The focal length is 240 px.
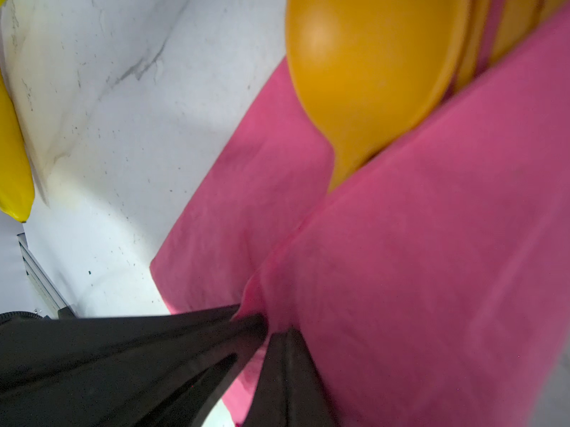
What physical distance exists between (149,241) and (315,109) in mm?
134

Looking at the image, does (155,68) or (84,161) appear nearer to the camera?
(155,68)

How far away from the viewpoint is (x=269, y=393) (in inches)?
2.59

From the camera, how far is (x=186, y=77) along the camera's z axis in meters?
0.100

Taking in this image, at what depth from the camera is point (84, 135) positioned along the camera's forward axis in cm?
17.0

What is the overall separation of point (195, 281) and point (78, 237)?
18.4 cm

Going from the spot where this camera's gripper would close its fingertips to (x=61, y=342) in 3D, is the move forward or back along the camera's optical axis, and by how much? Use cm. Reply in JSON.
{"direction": "back", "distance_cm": 2.6}

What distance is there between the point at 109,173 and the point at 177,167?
0.260ft

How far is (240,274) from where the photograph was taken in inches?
4.20

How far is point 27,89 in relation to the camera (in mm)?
220

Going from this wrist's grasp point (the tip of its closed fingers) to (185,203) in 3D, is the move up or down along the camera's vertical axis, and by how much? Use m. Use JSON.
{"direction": "up", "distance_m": 0.053}

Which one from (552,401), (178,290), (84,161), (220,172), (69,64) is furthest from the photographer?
(84,161)

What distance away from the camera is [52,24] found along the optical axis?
0.529ft

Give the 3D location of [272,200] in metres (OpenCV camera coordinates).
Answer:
(-0.005, -0.005, 0.089)

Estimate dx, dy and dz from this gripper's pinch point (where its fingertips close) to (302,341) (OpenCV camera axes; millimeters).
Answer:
(7, -5, -9)

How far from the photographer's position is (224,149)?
9.7cm

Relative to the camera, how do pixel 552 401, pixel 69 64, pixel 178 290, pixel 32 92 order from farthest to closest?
pixel 32 92
pixel 69 64
pixel 178 290
pixel 552 401

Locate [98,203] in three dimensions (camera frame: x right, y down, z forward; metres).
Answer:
(-0.143, -0.008, 0.183)

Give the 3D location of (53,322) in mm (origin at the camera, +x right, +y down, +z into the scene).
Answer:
(-71, 31, 74)

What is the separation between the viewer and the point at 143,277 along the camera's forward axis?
0.168 m

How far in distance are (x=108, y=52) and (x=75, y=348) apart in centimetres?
13.9

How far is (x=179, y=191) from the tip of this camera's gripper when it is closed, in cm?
8.2

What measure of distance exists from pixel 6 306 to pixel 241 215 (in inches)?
24.60

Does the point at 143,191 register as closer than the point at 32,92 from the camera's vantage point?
Yes

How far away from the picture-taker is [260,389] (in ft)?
0.220

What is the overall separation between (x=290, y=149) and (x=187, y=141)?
56mm

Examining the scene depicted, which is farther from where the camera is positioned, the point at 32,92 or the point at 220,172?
the point at 32,92
